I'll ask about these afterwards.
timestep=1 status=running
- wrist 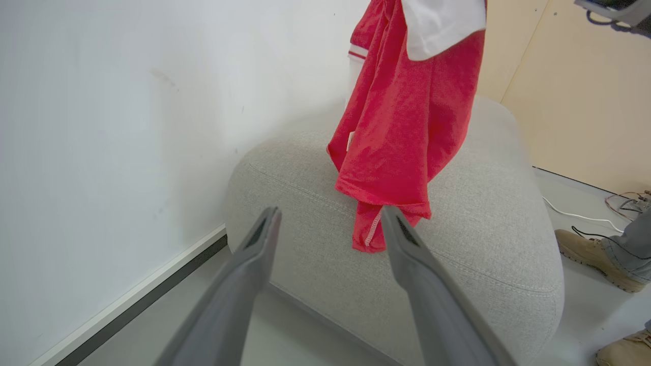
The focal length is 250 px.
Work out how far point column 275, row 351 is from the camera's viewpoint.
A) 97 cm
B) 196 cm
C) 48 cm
C
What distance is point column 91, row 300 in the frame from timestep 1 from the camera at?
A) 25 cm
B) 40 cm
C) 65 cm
B
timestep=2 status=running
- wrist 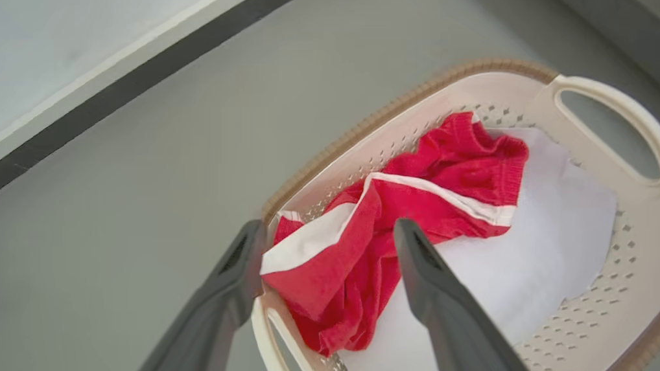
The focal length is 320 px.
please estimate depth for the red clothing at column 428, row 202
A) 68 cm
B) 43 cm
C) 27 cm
C
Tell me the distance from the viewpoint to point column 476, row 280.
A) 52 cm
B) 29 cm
B
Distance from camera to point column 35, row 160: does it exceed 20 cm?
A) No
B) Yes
B
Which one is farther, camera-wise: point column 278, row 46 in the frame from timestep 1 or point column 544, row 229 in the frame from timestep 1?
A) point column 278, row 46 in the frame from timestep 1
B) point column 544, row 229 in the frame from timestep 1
A
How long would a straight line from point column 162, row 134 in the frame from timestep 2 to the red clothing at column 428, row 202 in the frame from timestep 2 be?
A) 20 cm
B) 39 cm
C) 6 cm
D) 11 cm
B
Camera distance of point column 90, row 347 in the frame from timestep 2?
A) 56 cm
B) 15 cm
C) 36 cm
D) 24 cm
C
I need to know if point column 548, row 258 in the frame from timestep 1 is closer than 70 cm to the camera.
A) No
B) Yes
B
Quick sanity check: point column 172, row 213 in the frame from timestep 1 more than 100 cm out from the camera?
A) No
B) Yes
A
